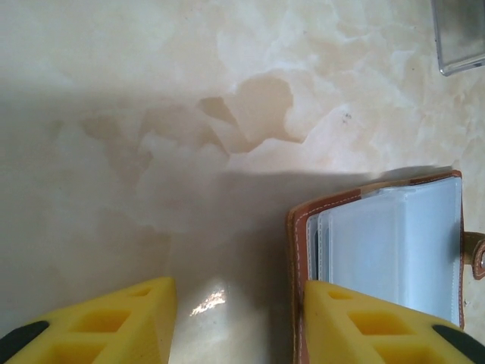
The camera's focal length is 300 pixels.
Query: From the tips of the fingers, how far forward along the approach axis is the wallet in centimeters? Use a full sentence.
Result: In the pointing direction, the distance still to close between the jaws and the wallet is 4.1 centimetres.
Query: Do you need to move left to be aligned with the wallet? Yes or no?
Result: no
